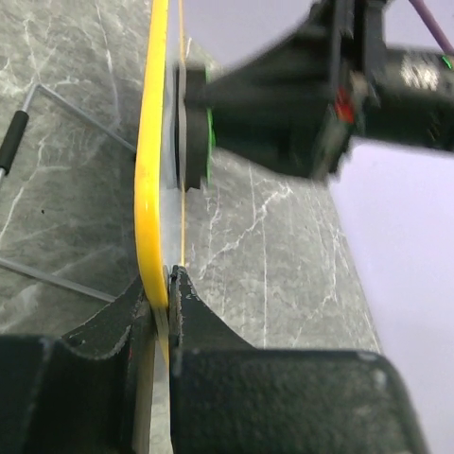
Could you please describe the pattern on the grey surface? Marble-like with pale veins
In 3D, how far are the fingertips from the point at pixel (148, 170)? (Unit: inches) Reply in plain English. Straight-line range from the fingertips to the point at pixel (148, 170): 2.4 inches.
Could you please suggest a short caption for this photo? Gripper view over a marbled surface
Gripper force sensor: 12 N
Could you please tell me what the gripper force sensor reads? 12 N
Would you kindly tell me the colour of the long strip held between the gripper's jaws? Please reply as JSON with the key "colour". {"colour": "yellow"}
